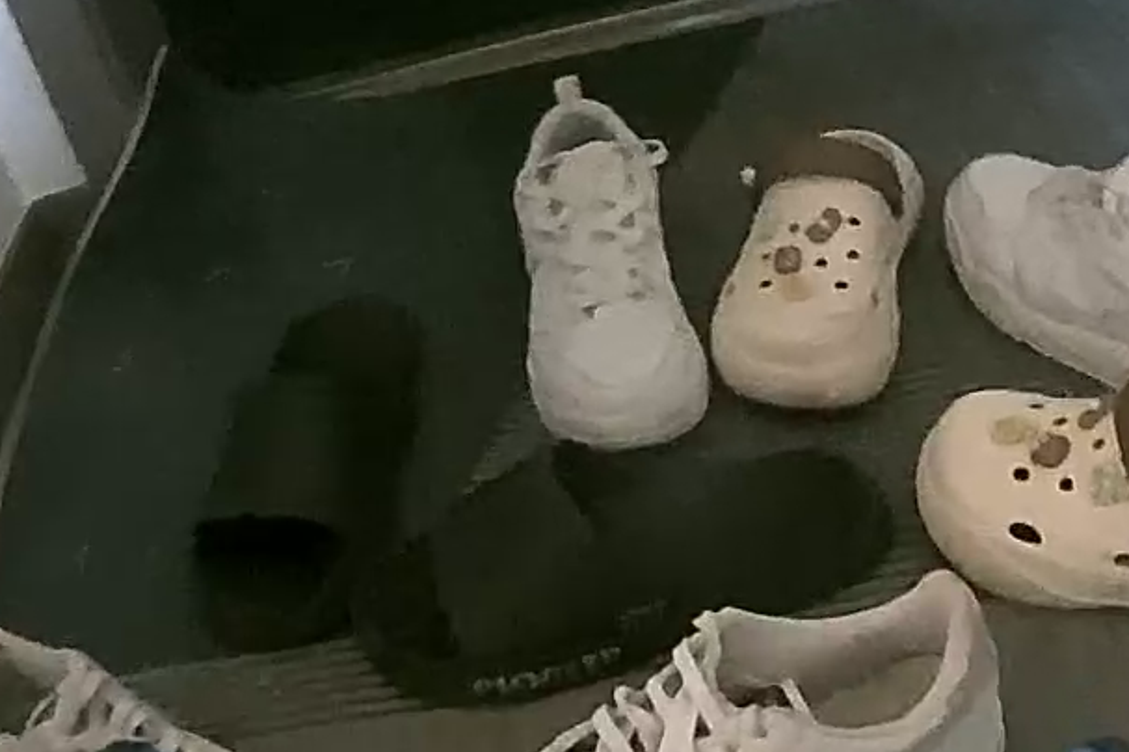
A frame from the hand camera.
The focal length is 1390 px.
If the hand sits mid-frame, which side of it, right or left, has less room to spare because of the cream clog located at 813,296?
right
Packing a shelf left to right in the order shown in the photo, does the white trainer located at 609,296 go in before or after the cream clog located at 813,296?
before
